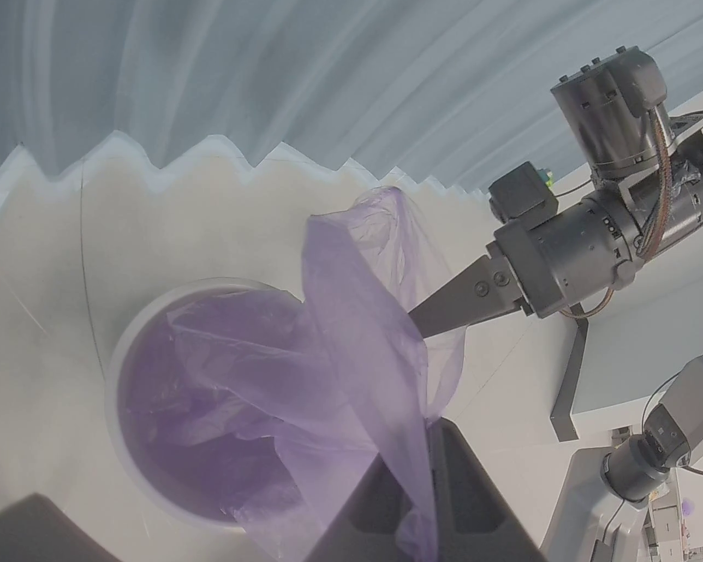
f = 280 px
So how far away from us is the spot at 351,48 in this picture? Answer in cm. Roughly 45.4 centimetres.
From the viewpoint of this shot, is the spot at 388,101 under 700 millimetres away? yes
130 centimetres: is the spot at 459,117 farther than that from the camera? no
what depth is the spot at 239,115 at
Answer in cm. 52.1 centimetres, roughly.
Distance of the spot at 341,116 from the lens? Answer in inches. Looks like 23.3 inches.
